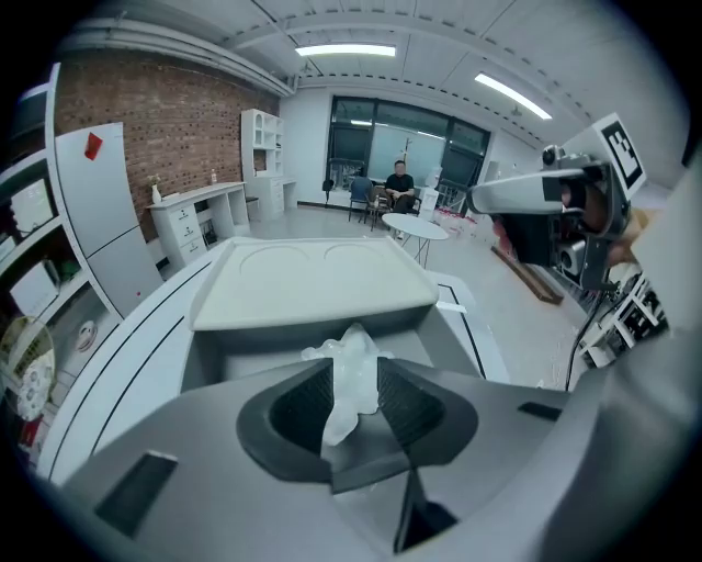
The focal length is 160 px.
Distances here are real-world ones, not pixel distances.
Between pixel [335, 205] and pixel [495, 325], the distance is 3.79 metres.
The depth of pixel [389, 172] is 3.39 metres.
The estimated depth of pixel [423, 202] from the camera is 3.11 metres.
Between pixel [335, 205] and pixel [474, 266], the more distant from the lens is pixel [335, 205].
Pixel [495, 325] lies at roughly 1.38 metres from the camera.
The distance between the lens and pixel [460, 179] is 3.17 metres.
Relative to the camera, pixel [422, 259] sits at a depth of 2.22 metres.
